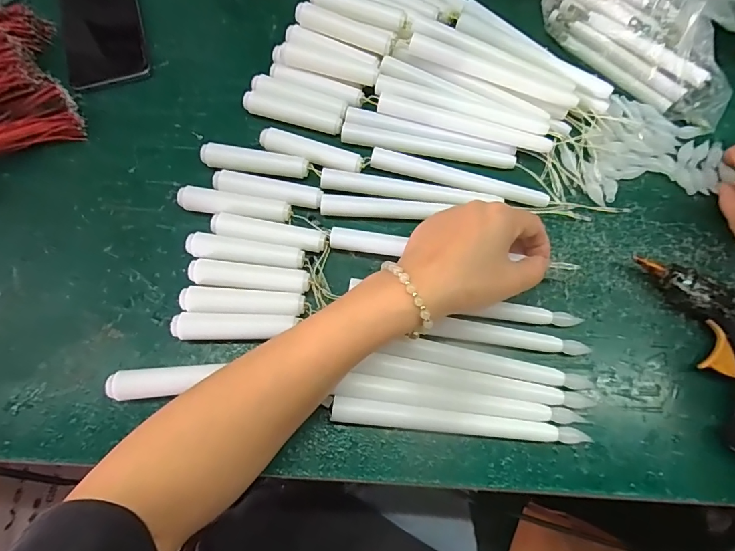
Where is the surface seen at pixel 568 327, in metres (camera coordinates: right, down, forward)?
(0.148, 0.038, 0.309)

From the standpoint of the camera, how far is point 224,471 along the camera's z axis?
0.753ft

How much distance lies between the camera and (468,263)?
24.9cm

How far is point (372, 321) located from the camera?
23.9cm

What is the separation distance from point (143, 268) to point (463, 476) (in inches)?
11.14

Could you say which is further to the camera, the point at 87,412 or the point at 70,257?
the point at 70,257

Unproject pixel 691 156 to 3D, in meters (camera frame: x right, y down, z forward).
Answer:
(0.278, -0.102, 0.359)

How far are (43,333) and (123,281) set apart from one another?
0.068 m

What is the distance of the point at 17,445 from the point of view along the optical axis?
287mm

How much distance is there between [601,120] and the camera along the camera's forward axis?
36.5cm

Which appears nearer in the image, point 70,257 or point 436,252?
point 436,252

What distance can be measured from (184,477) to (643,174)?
40.6 cm

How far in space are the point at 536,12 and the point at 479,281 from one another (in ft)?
1.093

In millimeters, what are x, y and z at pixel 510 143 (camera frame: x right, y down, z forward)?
(122, -113, 357)

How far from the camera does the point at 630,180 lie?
0.356 m

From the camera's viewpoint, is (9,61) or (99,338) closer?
(99,338)

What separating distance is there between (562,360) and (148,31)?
47.3 cm

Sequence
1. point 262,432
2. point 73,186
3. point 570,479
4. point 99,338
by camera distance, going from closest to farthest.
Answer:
point 262,432, point 570,479, point 99,338, point 73,186

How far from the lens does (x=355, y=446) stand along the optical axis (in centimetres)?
28.6

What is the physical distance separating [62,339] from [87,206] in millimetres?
110

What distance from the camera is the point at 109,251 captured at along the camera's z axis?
33.5cm

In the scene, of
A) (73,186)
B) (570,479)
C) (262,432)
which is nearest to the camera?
(262,432)

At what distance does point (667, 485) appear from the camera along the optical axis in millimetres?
277
